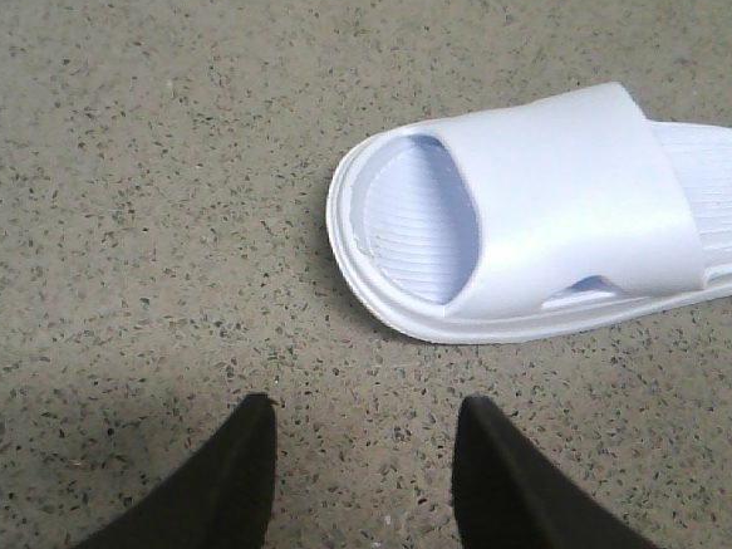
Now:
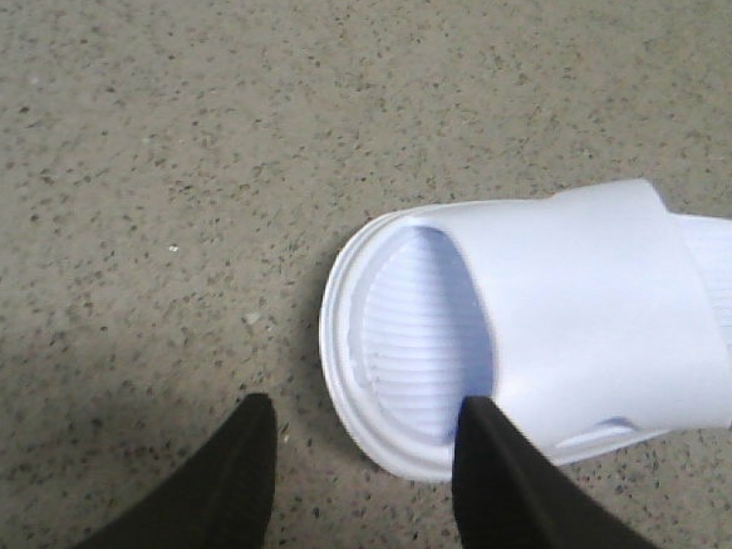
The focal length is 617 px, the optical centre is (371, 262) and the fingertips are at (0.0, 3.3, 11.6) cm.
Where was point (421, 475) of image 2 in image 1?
[424, 332]
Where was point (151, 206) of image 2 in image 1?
[178, 134]
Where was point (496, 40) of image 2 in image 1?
out of view
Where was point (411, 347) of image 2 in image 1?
[409, 235]
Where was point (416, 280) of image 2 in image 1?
[413, 183]
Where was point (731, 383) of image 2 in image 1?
[699, 241]
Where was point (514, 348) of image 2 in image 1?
[496, 220]
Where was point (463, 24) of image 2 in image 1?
out of view
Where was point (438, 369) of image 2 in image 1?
[435, 253]
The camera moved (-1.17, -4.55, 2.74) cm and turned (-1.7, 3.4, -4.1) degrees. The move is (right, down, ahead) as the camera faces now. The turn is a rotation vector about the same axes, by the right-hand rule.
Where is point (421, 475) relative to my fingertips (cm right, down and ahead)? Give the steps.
Same point in image 1: (424, 332)
Lens distortion: small
With the camera's turn undone = (424, 332) rotated by (1.7, -3.4, 4.1) degrees = (383, 316)
Disparity in y = 316 − 475 = -159 px
Pixels from centre = 316 − 262 = 54 px
Depth = (focal length × move down − pixels from centre × move ahead) ÷ disparity = (617 × (-4.55) − 54 × 2.74) ÷ (-159) = (-2807.35 − 147.96) ÷ (-159) = -2955.31 ÷ (-159) = 18.6 cm
Right of the camera = (x − centre x) × depth ÷ focal length = (421 − 371) × 18.6 ÷ 617 = 1.5 cm
Down from the camera = (y − centre y) × depth ÷ focal length = (475 − 262) × 18.6 ÷ 617 = 6.4 cm
From the fingertips = (right, down, depth) − fingertips = (1.5, 6.4, 18.6) − (0.0, 3.3, 11.6) = (1.5, 3.1, 7.0) cm
If I closed now, would that point be between the fingertips? no
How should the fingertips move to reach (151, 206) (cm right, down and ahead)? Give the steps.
Same point in image 1: (178, 134)
Lens distortion: small
With the camera's turn undone = (178, 134) rotated by (1.7, -3.4, 4.1) degrees = (146, 97)
Disparity in y = 97 − 206 = -109 px
Pixels from centre = 97 − 262 = -165 px
Depth = (focal length × move down − pixels from centre × move ahead) ÷ disparity = (617 × (-4.55) − (-165) × 2.74) ÷ (-109) = (-2807.35 − (-452.1)) ÷ (-109) = -2355.25 ÷ (-109) = 21.6 cm
Right of the camera = (x − centre x) × depth ÷ focal length = (151 − 371) × 21.6 ÷ 617 = -7.7 cm
Down from the camera = (y − centre y) × depth ÷ focal length = (206 − 262) × 21.6 ÷ 617 = -2.0 cm
From the fingertips = (right, down, depth) − fingertips = (-7.7, -2.0, 21.6) − (0.0, 3.3, 11.6) = (-7.7, -5.3, 10.0) cm
If I closed now, would that point be between the fingertips? no
